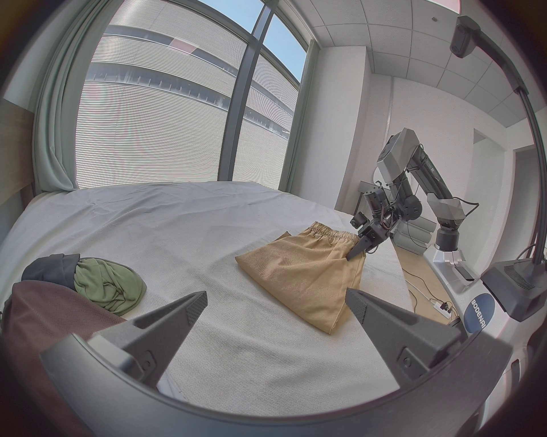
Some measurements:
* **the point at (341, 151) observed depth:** 176 cm
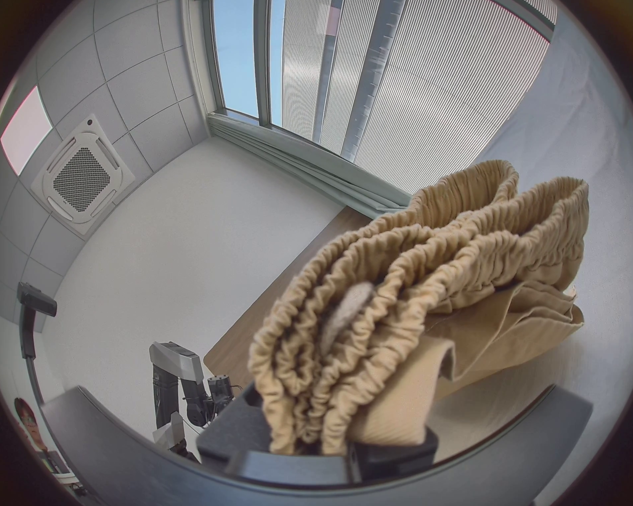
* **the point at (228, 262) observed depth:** 108 cm
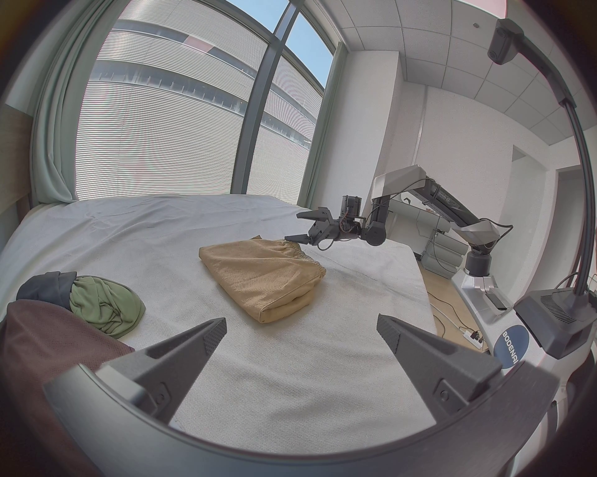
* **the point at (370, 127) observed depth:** 163 cm
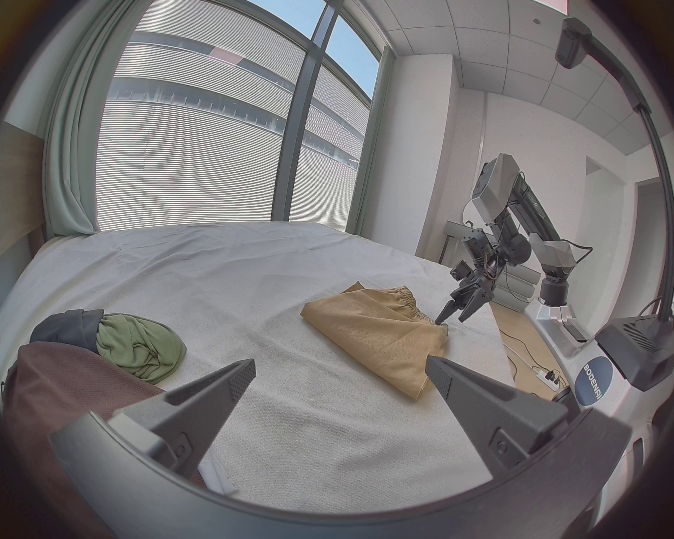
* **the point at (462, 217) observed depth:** 205 cm
